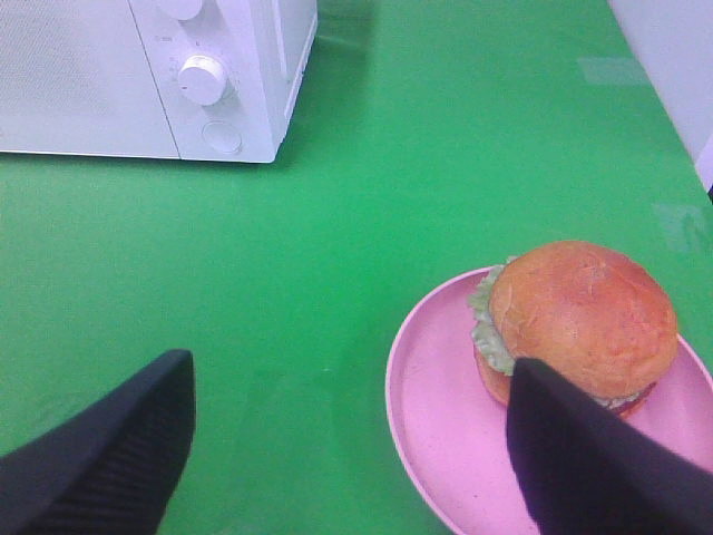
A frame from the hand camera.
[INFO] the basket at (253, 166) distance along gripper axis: Basket not visible
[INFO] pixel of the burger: (574, 323)
